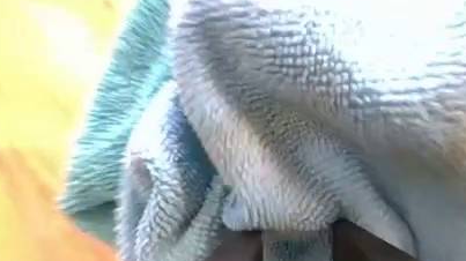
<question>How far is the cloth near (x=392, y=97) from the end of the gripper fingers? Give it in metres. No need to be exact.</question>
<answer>The gap is 0.05 m.</answer>
